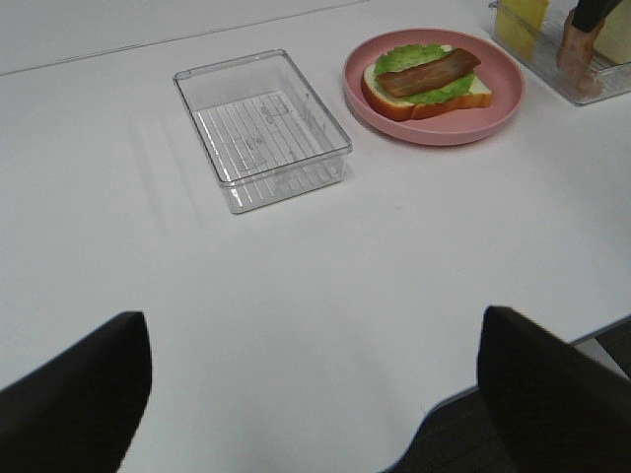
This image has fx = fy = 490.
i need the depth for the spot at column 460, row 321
39.6 centimetres
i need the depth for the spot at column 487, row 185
49.7 centimetres
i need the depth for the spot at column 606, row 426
7.4 centimetres
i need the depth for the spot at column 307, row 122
55.7 centimetres
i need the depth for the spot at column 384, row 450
33.2 centimetres
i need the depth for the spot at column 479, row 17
72.4 centimetres
